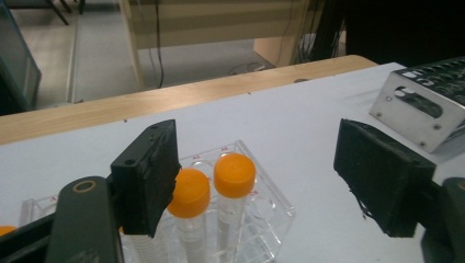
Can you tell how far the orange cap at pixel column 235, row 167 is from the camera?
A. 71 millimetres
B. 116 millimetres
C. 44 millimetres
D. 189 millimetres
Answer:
B. 116 millimetres
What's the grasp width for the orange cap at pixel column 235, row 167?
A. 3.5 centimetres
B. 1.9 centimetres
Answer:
B. 1.9 centimetres
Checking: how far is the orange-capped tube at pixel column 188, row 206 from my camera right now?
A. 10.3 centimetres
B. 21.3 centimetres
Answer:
A. 10.3 centimetres
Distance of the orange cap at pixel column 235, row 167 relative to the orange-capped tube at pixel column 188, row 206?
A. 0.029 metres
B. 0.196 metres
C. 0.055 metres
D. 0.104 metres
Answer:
A. 0.029 metres
